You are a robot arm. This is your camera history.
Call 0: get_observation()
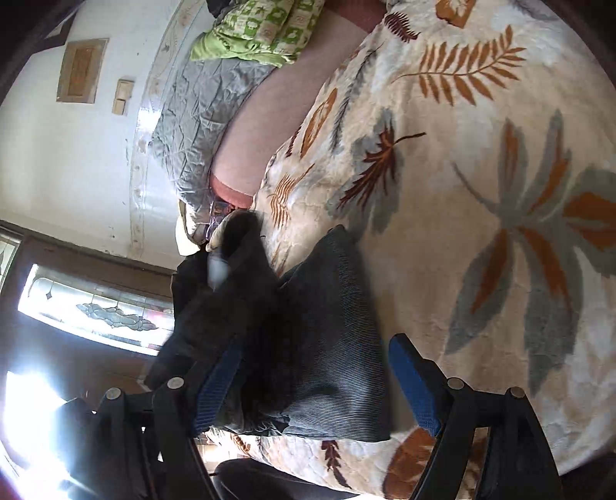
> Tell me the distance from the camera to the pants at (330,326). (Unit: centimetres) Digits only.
19.7
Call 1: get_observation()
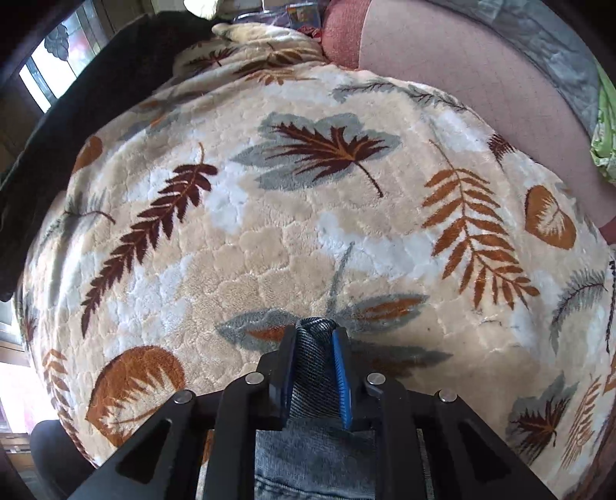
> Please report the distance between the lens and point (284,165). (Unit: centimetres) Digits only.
20.1
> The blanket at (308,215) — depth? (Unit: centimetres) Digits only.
18.4
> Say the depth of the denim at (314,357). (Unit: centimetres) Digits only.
12.3
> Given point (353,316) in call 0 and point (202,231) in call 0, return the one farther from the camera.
point (202,231) in call 0
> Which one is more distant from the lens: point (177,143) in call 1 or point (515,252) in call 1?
point (177,143) in call 1
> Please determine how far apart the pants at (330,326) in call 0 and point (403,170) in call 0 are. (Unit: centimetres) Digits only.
15.2
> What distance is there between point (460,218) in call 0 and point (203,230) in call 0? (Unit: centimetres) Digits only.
92.6
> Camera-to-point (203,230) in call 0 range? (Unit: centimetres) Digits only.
87.7
